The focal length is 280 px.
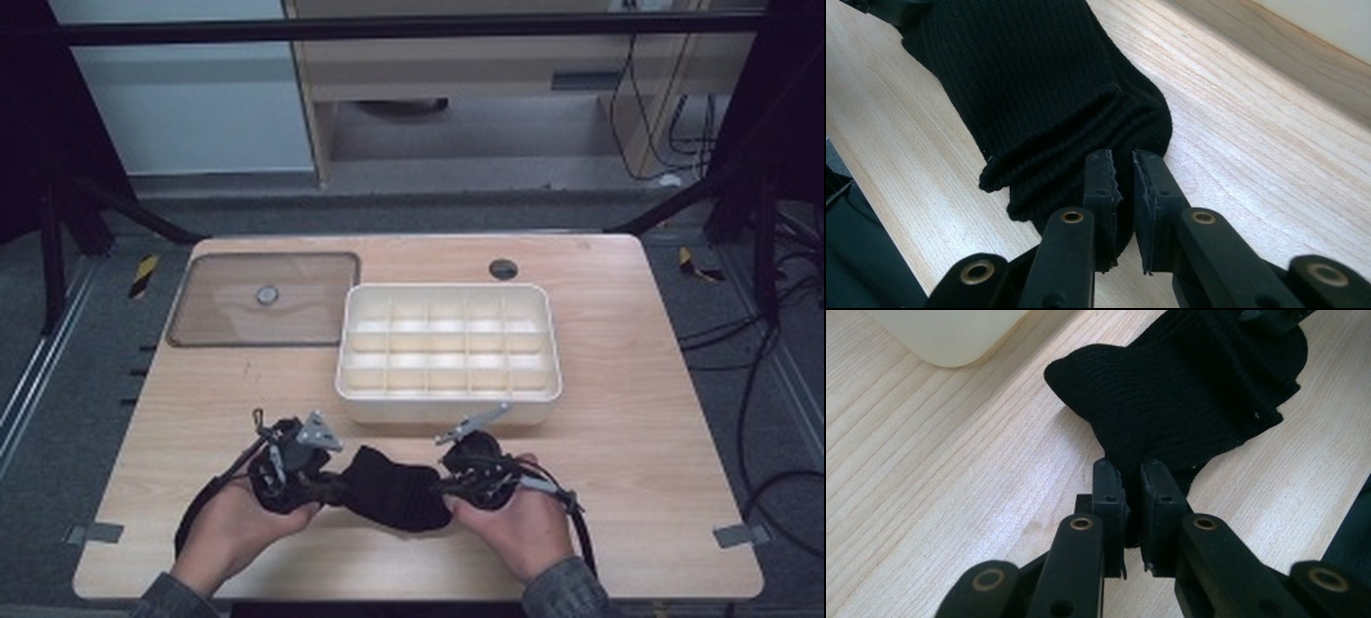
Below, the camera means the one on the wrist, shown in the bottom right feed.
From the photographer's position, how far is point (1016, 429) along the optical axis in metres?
0.159

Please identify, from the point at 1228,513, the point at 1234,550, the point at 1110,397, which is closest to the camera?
the point at 1234,550

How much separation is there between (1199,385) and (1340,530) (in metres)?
0.129

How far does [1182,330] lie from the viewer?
13.3 centimetres

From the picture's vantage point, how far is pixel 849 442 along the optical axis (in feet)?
0.501

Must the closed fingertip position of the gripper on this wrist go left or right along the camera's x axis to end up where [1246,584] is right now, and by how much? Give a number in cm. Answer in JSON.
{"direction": "right", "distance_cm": 1.8}

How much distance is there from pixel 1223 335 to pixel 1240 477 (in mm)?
78

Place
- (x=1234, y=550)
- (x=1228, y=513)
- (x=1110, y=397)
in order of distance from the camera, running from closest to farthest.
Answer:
(x=1234, y=550), (x=1110, y=397), (x=1228, y=513)

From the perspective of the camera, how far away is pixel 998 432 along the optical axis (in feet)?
0.519

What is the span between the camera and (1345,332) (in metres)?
0.183

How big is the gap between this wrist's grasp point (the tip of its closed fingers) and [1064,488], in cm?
5.0

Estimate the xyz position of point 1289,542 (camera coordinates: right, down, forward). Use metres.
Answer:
(0.105, 0.044, 0.153)

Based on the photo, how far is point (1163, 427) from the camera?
4.64 inches

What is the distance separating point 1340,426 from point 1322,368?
39 millimetres

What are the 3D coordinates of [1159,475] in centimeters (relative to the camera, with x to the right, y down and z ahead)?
(1.9, 0.3, 8.9)

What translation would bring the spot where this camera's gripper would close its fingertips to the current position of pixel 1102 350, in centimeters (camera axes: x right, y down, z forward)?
(-0.8, -5.4, 0.1)

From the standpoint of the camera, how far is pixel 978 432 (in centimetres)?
15.8

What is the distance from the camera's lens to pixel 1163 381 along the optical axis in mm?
134

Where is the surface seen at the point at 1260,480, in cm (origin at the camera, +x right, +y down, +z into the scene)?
(9.3, 0.9, 16.0)

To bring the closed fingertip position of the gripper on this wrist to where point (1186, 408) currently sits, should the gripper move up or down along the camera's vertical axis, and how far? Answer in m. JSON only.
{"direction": "up", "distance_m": 0.034}

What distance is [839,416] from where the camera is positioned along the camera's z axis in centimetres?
15.5

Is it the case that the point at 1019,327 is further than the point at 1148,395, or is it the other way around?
the point at 1019,327

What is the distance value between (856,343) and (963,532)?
131 mm

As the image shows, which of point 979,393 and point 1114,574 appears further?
point 979,393

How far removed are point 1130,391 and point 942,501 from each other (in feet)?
0.376

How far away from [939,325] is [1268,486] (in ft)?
0.624

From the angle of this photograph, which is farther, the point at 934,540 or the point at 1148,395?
the point at 934,540
